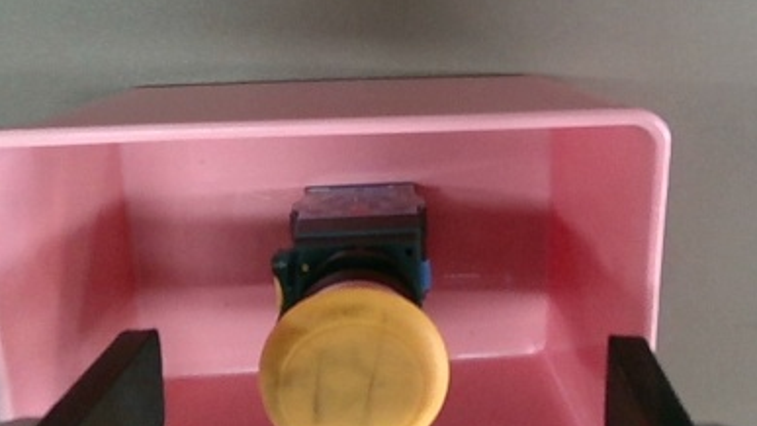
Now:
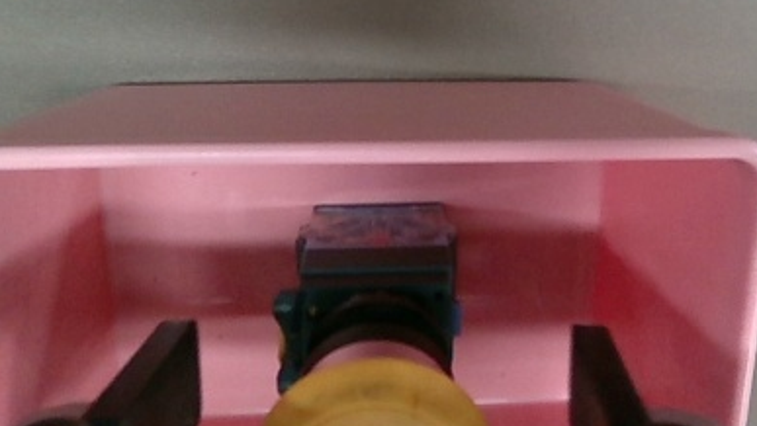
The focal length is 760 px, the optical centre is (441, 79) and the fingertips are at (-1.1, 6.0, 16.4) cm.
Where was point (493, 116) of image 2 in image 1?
[447, 101]
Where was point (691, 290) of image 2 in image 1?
[614, 242]
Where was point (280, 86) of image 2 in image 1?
[274, 85]
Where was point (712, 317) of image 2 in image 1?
[629, 261]
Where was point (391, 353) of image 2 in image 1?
[366, 286]
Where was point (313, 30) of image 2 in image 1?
[301, 37]
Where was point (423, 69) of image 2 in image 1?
[396, 69]
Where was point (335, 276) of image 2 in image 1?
[323, 239]
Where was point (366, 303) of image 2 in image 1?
[348, 257]
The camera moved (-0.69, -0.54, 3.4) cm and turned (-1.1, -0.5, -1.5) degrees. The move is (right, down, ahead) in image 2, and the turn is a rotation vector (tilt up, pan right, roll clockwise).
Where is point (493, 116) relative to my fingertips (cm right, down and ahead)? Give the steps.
In image 1: (447, 101)
Lens distortion: small
Corrected for the turn = (447, 101) rotated by (1.1, 0.5, 1.5) degrees = (453, 87)
Disparity in x = 453 − 493 = -40 px
Pixels from centre = 453 − 441 = 12 px
Depth = (focal length × move right − pixels from centre × move ahead) / disparity = (760 × (-0.69) − 12 × 3.4) / (-40) = (-524.4 − 40.8) / (-40) = -565.2 / (-40) = 14.1 cm
Right of the camera = (x − centre x) × depth / focal length = (493 − 441) × 14.1 / 760 = 1.0 cm
Down from the camera = (y − centre y) × depth / focal length = (116 − 79) × 14.1 / 760 = 0.7 cm
From the fingertips = (right, down, depth) − fingertips = (1.0, 0.7, 14.1) − (-1.1, 6.0, 16.4) = (2.1, -5.3, -2.3) cm
Would closing now pinch that exact spot? no
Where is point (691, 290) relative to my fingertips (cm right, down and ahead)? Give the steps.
In image 1: (614, 242)
Lens distortion: small
Corrected for the turn = (614, 242) rotated by (1.1, 0.5, 1.5) degrees = (616, 232)
Disparity in x = 616 − 691 = -75 px
Pixels from centre = 616 − 441 = 175 px
Depth = (focal length × move right − pixels from centre × move ahead) / disparity = (760 × (-0.69) − 175 × 3.4) / (-75) = (-524.4 − 595) / (-75) = -1119.4 / (-75) = 14.9 cm
Right of the camera = (x − centre x) × depth / focal length = (691 − 441) × 14.9 / 760 = 4.9 cm
Down from the camera = (y − centre y) × depth / focal length = (290 − 79) × 14.9 / 760 = 4.1 cm
From the fingertips = (right, down, depth) − fingertips = (4.9, 4.1, 14.9) − (-1.1, 6.0, 16.4) = (6.0, -1.9, -1.5) cm
Would closing now pinch that exact spot? no
